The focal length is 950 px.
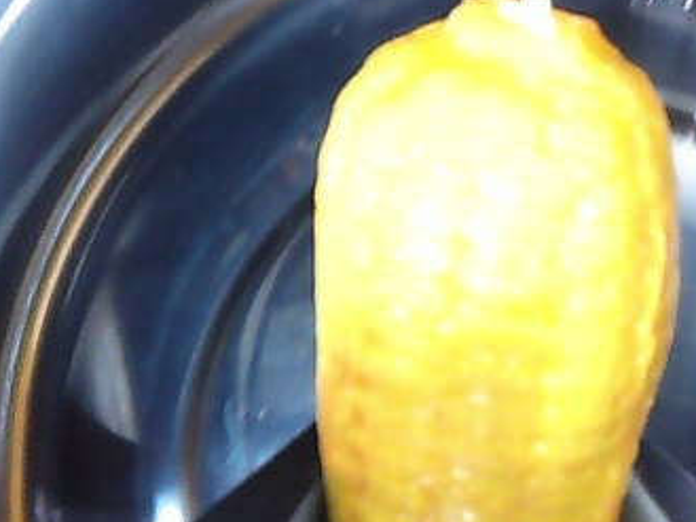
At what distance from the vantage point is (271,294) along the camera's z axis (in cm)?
18.8

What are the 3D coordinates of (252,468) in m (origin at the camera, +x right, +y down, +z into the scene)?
(-0.018, 0.041, 0.191)

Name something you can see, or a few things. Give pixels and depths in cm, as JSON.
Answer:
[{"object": "yellow corn", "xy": [496, 366], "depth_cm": 9.0}]

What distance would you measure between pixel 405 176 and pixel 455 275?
1.1cm

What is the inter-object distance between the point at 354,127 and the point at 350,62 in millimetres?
73

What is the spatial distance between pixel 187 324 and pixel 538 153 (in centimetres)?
11.3

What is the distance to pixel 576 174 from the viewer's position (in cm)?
8.8

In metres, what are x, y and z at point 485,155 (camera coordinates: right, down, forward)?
(0.013, -0.010, 0.089)

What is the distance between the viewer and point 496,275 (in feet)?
0.289

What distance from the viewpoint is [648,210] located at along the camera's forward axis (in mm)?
92

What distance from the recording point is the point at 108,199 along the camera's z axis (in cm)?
17.4

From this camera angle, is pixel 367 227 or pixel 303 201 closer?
pixel 367 227

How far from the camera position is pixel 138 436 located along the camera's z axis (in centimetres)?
18.9

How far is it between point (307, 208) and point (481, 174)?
0.095 m

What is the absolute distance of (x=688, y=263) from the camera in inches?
6.79

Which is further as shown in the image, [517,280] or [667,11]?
[667,11]

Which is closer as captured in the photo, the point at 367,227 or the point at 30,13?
the point at 367,227

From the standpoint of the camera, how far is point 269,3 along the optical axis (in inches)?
6.25
